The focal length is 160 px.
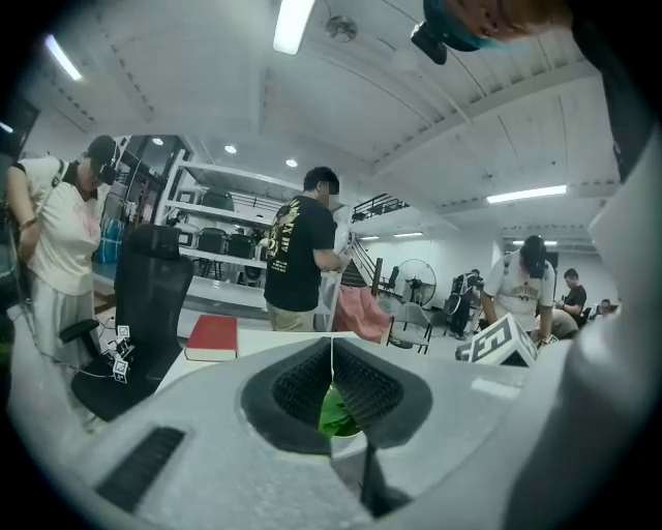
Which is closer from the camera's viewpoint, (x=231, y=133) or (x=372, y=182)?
(x=231, y=133)

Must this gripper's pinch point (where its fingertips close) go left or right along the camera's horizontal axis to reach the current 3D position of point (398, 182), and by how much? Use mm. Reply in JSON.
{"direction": "right", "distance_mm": 1300}

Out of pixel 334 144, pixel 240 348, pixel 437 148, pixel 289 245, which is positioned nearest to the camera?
pixel 240 348

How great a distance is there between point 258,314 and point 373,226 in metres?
4.899

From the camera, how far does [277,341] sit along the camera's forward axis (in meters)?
0.640

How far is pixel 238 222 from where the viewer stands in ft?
5.108

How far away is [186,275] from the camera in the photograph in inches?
25.63

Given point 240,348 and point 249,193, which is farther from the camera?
point 249,193

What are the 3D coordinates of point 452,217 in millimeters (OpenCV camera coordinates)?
(3259, -1206, 3519)

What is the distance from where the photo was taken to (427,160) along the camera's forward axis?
1.952 meters

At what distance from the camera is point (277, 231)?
908 mm

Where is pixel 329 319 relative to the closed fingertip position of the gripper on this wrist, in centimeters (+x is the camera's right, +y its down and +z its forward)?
(-3.3, 60.1, 162.6)

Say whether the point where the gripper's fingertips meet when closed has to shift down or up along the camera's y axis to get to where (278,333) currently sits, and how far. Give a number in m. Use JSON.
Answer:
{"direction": "down", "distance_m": 0.297}

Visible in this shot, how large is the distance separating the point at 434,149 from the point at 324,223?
2178 mm

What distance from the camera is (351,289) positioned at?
7.509ft

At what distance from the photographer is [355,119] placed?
155.0cm

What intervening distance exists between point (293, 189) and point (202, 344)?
1.563 metres

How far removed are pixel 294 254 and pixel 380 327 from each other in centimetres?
156.1

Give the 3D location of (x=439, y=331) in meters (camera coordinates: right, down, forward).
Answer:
(2.632, 1.701, 3.207)

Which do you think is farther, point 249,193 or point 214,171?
point 249,193

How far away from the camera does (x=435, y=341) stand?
2641mm

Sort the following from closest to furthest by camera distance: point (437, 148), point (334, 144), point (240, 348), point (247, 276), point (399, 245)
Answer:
point (240, 348) < point (437, 148) < point (334, 144) < point (247, 276) < point (399, 245)

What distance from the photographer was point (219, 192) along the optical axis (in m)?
1.326

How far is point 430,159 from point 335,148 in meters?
1.509

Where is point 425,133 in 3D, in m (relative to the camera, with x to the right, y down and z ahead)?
(1.163, -1.606, 1.426)

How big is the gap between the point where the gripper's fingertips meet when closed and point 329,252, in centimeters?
75.6

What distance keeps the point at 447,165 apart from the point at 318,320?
311.3cm
